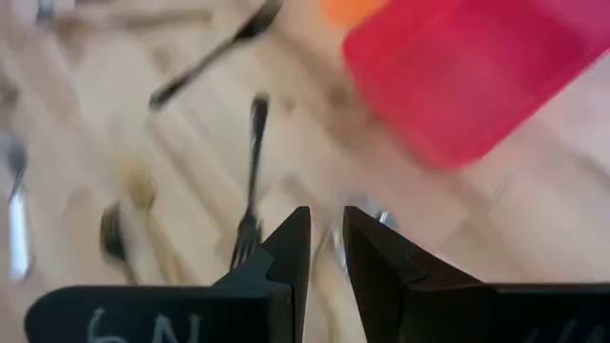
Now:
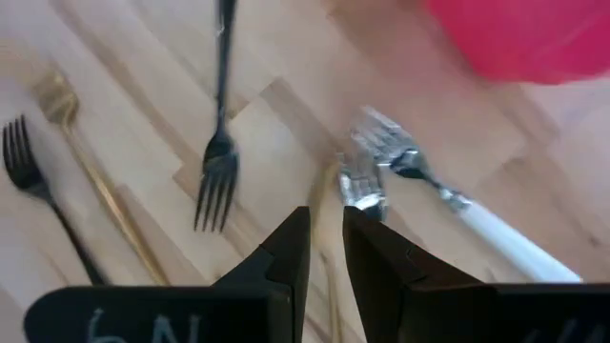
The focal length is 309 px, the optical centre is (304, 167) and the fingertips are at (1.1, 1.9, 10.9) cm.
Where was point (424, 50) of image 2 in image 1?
[389, 151]
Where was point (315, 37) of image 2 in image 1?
[316, 145]
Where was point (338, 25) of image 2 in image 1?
[332, 137]
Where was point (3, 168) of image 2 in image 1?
[97, 240]
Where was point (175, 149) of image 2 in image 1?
[219, 224]
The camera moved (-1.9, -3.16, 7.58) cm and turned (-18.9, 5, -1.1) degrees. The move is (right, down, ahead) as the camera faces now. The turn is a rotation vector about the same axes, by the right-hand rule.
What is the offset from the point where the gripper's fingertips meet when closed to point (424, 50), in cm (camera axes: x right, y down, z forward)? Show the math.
Same point in image 1: (389, 151)
Lens distortion: small
Corrected for the turn = (389, 151) rotated by (18.9, -5, 1.1) degrees = (367, 46)
Disparity in x = 367 - 424 = -57 px
Pixels from centre = 367 - 304 = 63 px
Depth = (focal length × move right - pixels from centre × move ahead) / disparity = (309 × (-1.9) - 63 × 7.58) / (-57) = (-587.1 - 477.54) / (-57) = -1064.64 / (-57) = 18.7 cm
Right of the camera = (x - centre x) × depth / focal length = (424 - 304) × 18.7 / 309 = 7.3 cm
Down from the camera = (y - centre y) × depth / focal length = (50 - 167) × 18.7 / 309 = -7.1 cm
Offset = (right, down, depth) - fingertips = (7.3, -7.1, 18.7) - (1.1, 1.9, 10.9) = (6.2, -9.0, 7.8) cm
Between the fingers? no
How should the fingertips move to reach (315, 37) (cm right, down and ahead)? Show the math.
Same point in image 1: (316, 145)
Lens distortion: small
Corrected for the turn = (316, 145) rotated by (18.9, -5, 1.1) degrees = (290, 36)
Disparity in x = 290 - 315 = -25 px
Pixels from centre = 290 - 304 = -14 px
Depth = (focal length × move right - pixels from centre × move ahead) / disparity = (309 × (-1.9) - (-14) × 7.58) / (-25) = (-587.1 - (-106.12)) / (-25) = -480.98 / (-25) = 19.2 cm
Right of the camera = (x - centre x) × depth / focal length = (315 - 304) × 19.2 / 309 = 0.7 cm
Down from the camera = (y - centre y) × depth / focal length = (37 - 167) × 19.2 / 309 = -8.1 cm
Offset = (right, down, depth) - fingertips = (0.7, -8.1, 19.2) - (1.1, 1.9, 10.9) = (-0.4, -10.0, 8.3) cm
Between the fingers? no
